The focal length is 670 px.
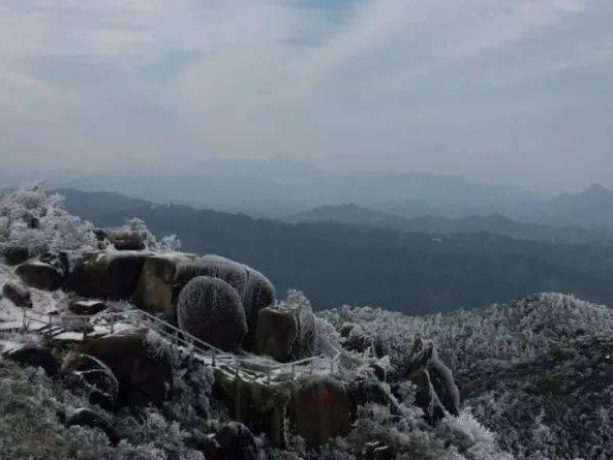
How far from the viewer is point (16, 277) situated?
2155 centimetres

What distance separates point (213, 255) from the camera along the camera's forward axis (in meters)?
21.3

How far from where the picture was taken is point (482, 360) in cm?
4904

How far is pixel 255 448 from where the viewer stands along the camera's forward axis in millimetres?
16600

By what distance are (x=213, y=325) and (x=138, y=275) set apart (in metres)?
3.38

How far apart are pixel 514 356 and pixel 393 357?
24.2m

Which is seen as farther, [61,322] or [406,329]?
[406,329]

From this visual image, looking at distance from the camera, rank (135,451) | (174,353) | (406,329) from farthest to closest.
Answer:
(406,329), (174,353), (135,451)

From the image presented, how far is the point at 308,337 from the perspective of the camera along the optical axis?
70.0ft

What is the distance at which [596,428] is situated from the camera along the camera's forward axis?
118ft

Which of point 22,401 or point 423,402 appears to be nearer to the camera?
point 22,401

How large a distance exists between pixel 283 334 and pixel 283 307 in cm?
105

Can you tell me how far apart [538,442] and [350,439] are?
2113 centimetres

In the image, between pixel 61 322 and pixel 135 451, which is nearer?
pixel 135 451

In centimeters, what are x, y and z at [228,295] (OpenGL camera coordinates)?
(-218, -184, -1982)

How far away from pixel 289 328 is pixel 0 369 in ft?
25.8

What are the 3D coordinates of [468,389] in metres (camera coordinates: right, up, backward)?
(10.36, -10.06, -43.09)

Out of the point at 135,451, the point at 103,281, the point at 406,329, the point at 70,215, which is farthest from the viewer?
the point at 406,329

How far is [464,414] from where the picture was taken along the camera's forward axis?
23626mm

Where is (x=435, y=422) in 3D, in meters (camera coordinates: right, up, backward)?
(4.14, -6.07, -21.71)

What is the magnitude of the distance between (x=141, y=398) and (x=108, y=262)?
19.8ft

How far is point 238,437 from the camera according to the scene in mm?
16099

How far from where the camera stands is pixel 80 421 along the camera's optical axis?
1467 centimetres
